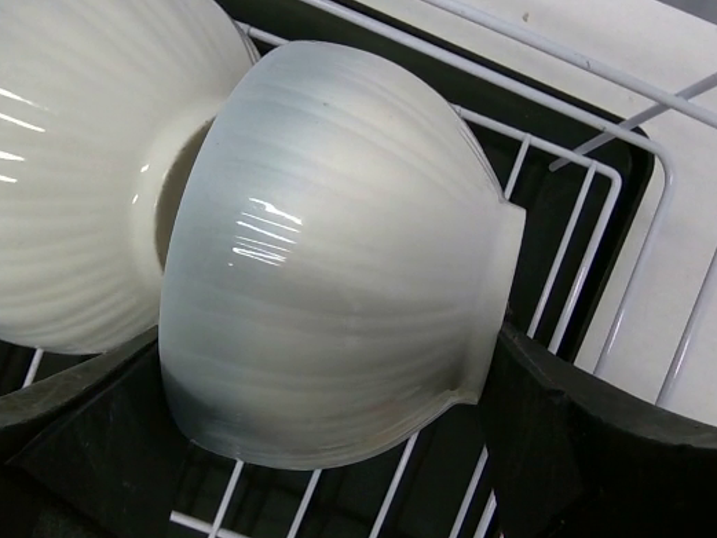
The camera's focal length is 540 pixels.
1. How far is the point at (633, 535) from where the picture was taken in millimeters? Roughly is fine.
about 63 mm
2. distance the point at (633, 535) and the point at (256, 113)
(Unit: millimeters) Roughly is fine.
about 92 mm
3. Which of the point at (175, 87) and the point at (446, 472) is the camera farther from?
the point at (446, 472)
